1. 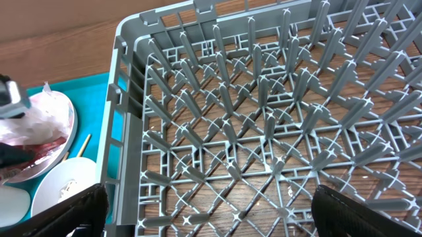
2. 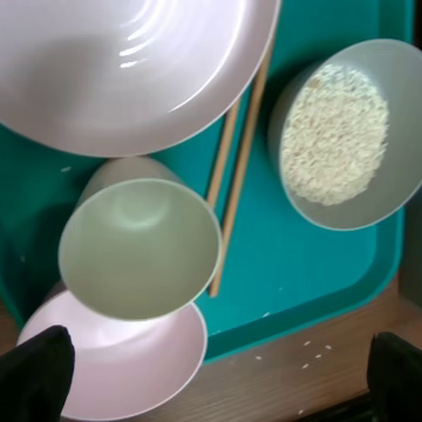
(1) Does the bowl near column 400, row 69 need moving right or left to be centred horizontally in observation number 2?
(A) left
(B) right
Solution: A
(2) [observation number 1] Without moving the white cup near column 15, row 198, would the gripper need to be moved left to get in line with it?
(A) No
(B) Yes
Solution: B
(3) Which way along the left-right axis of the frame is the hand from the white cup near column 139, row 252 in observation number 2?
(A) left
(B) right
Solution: B
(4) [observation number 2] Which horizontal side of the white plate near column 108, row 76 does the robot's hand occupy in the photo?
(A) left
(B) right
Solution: B
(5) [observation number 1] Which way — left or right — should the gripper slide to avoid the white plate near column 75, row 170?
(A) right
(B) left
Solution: A
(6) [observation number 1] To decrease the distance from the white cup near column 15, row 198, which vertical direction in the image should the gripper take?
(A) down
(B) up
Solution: A
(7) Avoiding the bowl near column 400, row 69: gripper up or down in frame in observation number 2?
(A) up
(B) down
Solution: B
